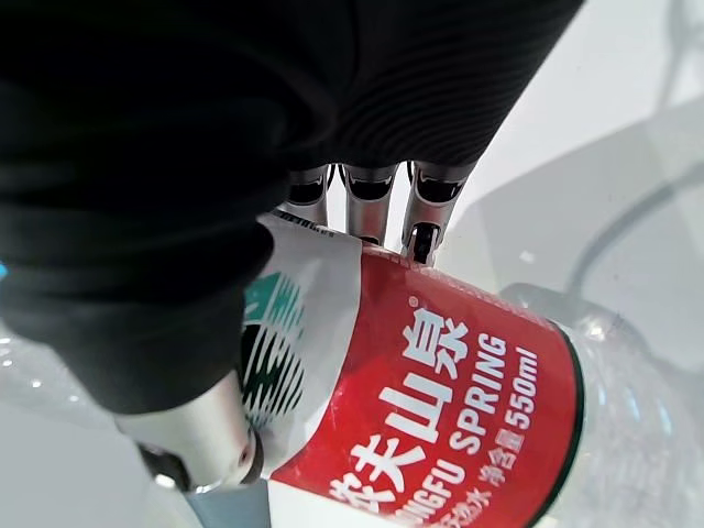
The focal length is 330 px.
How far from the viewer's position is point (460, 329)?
0.323ft

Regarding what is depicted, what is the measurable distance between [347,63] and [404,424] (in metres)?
0.083

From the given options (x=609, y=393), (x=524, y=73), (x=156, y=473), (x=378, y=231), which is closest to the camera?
(x=524, y=73)

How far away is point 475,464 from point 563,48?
173 millimetres

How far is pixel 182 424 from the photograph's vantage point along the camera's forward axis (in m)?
0.069

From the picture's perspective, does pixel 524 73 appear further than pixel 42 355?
No

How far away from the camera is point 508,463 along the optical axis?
9.3cm

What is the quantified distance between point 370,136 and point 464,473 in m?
0.091

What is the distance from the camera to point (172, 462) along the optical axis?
0.074 meters

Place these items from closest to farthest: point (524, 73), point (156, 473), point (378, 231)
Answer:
point (524, 73) → point (156, 473) → point (378, 231)

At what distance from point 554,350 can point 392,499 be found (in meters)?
0.068

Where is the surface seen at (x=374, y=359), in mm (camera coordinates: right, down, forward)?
(9, 22, 91)

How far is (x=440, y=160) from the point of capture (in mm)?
79

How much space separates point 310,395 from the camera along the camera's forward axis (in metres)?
0.088

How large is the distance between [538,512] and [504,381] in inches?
1.55

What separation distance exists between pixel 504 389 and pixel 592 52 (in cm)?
14.3

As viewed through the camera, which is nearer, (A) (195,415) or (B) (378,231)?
(A) (195,415)

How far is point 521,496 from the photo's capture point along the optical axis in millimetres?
94

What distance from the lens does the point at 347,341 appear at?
0.299ft

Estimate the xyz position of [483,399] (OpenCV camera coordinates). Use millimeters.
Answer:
(40, 34, 93)

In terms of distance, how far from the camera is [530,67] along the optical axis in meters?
0.054

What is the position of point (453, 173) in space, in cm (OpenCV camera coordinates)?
(3.3, -3.1, 9.9)

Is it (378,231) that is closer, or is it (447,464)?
(447,464)
